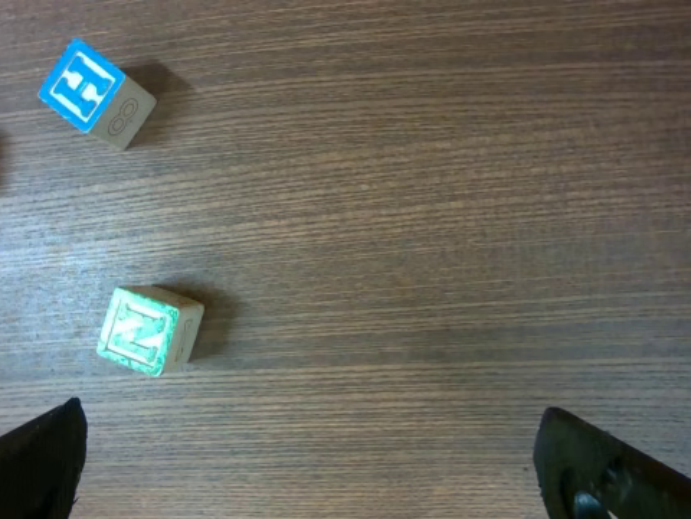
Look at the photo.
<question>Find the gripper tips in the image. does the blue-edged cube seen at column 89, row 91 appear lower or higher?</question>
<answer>higher</answer>
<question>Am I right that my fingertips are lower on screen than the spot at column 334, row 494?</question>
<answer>no</answer>
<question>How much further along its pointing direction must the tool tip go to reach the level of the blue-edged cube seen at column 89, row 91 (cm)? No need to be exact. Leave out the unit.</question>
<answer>13</answer>
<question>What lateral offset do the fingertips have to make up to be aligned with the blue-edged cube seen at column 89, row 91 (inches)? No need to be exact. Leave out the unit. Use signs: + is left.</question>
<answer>+4</answer>
